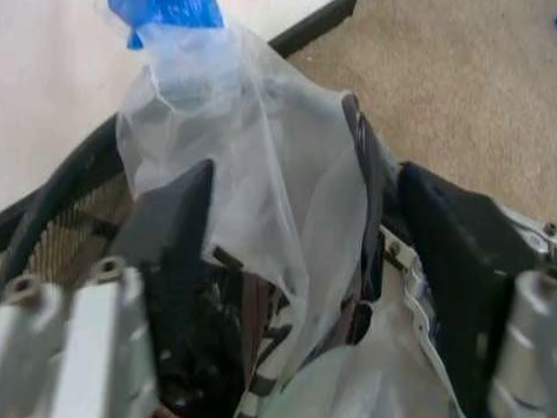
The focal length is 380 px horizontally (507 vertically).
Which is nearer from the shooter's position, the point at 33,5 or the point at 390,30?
the point at 33,5

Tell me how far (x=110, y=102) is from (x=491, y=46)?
0.75 m

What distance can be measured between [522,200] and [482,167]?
7.8 centimetres

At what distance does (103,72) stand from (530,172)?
2.334ft

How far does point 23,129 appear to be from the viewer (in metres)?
0.41

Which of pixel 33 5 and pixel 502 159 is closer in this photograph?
pixel 33 5

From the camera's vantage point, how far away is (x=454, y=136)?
69.9cm

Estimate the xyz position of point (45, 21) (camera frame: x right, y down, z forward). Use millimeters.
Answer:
(-216, -130, 348)

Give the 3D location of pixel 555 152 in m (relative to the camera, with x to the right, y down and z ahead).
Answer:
(0.524, -0.080, 0.721)

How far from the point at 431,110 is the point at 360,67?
5.67 inches

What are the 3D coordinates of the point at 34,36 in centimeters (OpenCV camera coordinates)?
(-22.7, -12.1, 35.0)

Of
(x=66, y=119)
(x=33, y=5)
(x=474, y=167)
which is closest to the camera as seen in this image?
(x=33, y=5)

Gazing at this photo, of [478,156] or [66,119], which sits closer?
[66,119]

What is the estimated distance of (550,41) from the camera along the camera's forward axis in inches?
32.82

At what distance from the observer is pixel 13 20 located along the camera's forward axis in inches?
12.88

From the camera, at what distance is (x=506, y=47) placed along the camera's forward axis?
80.6 centimetres

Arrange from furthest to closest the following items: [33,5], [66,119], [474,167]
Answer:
[474,167] → [66,119] → [33,5]

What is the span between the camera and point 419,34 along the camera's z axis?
2.558ft

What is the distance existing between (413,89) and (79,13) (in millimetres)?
577

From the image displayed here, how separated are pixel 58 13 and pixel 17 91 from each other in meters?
0.07

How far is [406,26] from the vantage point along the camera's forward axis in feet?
2.56

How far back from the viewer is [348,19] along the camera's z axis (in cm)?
76.1

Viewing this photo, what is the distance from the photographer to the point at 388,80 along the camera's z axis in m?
0.72
